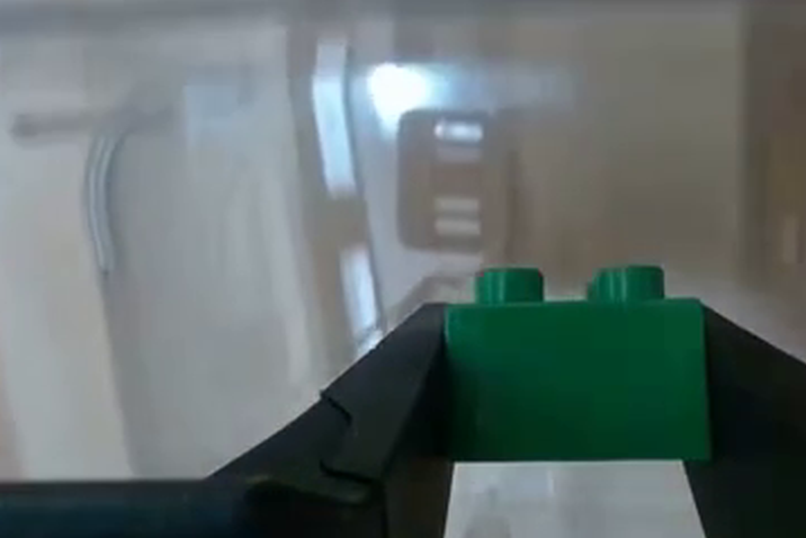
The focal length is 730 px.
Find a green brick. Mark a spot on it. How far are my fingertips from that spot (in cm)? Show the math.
Where the fingertips would meet: pixel (557, 348), depth ~ 11.0 cm
Green brick: pixel (577, 370), depth ~ 8.7 cm
Ahead = object depth - fingertip depth = 8.7 - 11.0 = -2.3 cm
Right of the fingertips ~ 0.0 cm
Down from the fingertips ~ -0.1 cm
Total distance = sqrt(ahead**2 + right**2 + down**2) = sqrt((-2.3)**2 + 0.0**2 + (-0.1)**2) = 2.3 cm
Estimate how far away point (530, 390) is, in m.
0.09
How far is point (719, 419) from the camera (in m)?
0.08
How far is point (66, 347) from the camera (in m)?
0.18
